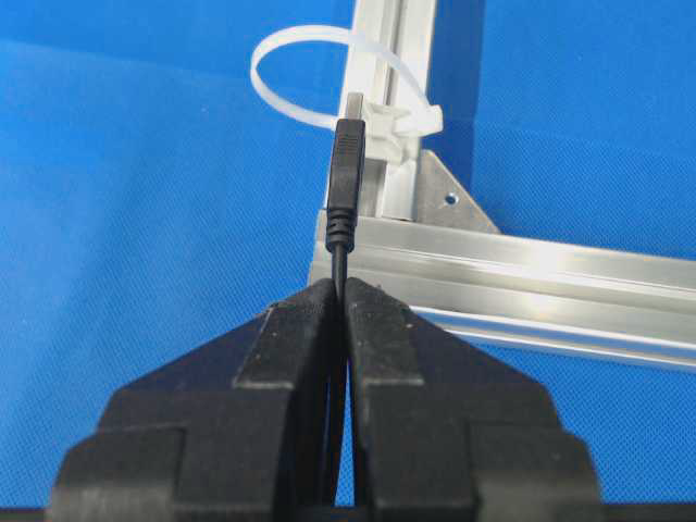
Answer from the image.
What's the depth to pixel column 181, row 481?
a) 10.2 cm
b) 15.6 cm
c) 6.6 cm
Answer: c)
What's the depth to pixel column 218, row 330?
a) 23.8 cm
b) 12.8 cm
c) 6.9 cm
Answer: a)
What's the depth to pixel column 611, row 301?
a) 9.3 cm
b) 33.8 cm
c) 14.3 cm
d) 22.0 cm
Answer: d)
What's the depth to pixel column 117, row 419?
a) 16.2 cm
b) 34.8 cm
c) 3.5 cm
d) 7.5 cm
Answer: d)
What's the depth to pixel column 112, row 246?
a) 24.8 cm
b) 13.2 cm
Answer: a)
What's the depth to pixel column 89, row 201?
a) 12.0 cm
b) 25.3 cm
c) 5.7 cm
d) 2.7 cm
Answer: b)
